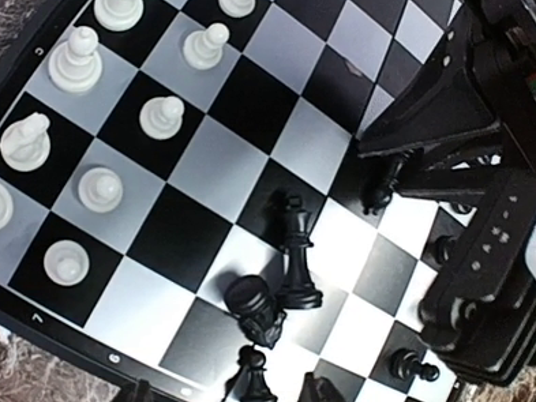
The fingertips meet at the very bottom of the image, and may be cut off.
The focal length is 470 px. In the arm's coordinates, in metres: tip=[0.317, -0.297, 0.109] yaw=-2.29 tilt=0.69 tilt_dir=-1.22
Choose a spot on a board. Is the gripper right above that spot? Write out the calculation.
Board: at (353, 11)
Spot straight below the gripper: (147, 333)
Offset right in the picture: about 0.101 m
Offset up in the picture: about 0.144 m
Picture right, in the arm's axes = (cos(yaw), sin(yaw)) = (cos(-2.29), sin(-2.29)) = (-0.659, -0.752)
Picture up, in the arm's axes = (-sin(yaw), cos(yaw)) = (0.752, -0.659)
Move = offset right * picture right + offset up * picture up = 0.101 * (-0.659, -0.752) + 0.144 * (0.752, -0.659) = (0.042, -0.171) m
New position = tip + move = (0.317, -0.297) + (0.042, -0.171) = (0.359, -0.468) m
Length of the move = sqrt(0.042^2 + (-0.171)^2) = 0.176 m
Lined up (within 0.02 m)? 0.176 >= 0.02, so no
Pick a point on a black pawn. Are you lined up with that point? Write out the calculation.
Black pawn: at (408, 365)
Spot straight below the gripper: (147, 333)
Offset right in the picture: about 0.122 m
Offset up in the picture: about -0.030 m
Picture right, in the arm's axes = (cos(yaw), sin(yaw)) = (cos(-2.29), sin(-2.29)) = (-0.659, -0.752)
Picture up, in the arm's axes = (-sin(yaw), cos(yaw)) = (0.752, -0.659)
Move = offset right * picture right + offset up * picture up = 0.122 * (-0.659, -0.752) + (-0.030) * (0.752, -0.659) = (-0.103, -0.072) m
New position = tip + move = (0.317, -0.297) + (-0.103, -0.072) = (0.214, -0.369) m
Length of the move = sqrt((-0.103)^2 + (-0.072)^2) = 0.126 m
Lined up (within 0.02 m)? 0.126 >= 0.02, so no
